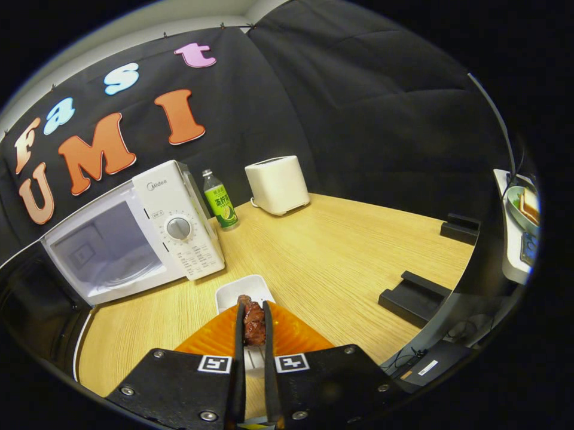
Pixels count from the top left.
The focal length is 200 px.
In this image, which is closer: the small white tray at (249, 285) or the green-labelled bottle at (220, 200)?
small white tray
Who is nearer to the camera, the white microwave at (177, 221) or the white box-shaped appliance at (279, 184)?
white microwave
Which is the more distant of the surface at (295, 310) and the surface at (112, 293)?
surface at (112, 293)
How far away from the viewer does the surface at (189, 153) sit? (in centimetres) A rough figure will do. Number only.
66
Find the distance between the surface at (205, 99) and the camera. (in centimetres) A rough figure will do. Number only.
63
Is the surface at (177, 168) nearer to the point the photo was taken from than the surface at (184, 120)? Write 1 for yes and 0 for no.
1
